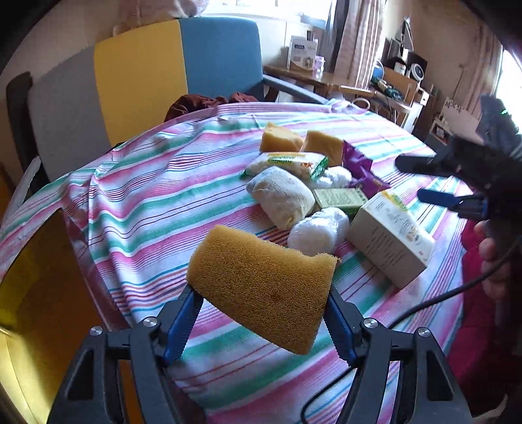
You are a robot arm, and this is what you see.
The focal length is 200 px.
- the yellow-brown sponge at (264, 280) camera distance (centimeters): 10
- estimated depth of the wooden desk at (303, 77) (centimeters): 77
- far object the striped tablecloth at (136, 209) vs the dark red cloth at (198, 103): dark red cloth
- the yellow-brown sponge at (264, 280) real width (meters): 0.05
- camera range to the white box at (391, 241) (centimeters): 17
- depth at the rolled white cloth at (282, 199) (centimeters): 20
